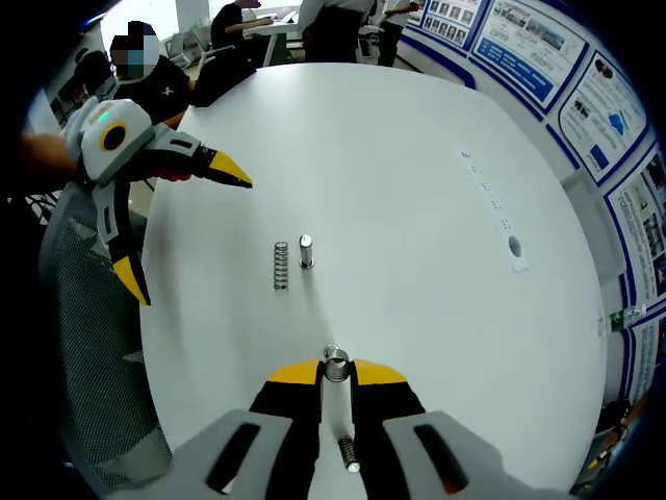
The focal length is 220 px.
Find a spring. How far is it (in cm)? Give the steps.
Pixel: (281, 250)
Edges: (280, 242), (280, 289)
Apparent size = 289 - 242 = 47 px
Actual size: about 5.4 cm
Distance = focal length * actual size / apparent size = 220 * 5.4 / 47 = 25.3 cm
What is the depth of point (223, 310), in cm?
21.5
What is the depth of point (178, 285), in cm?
21.6
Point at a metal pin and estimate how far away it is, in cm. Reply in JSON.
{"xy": [306, 260], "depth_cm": 22.7}
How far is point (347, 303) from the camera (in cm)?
23.4
